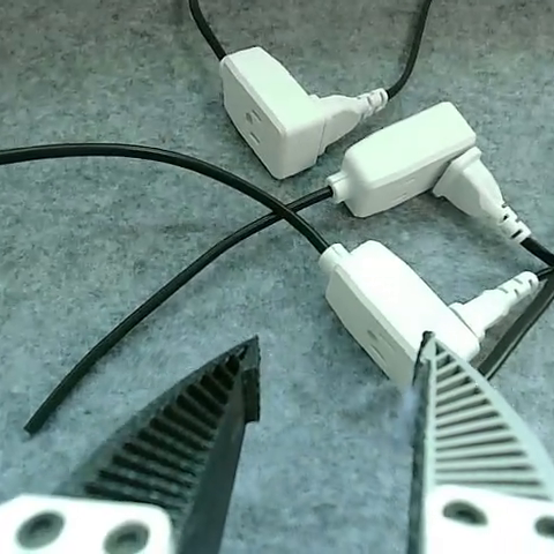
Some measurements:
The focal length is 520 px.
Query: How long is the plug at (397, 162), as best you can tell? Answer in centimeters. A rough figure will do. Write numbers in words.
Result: Six centimetres.
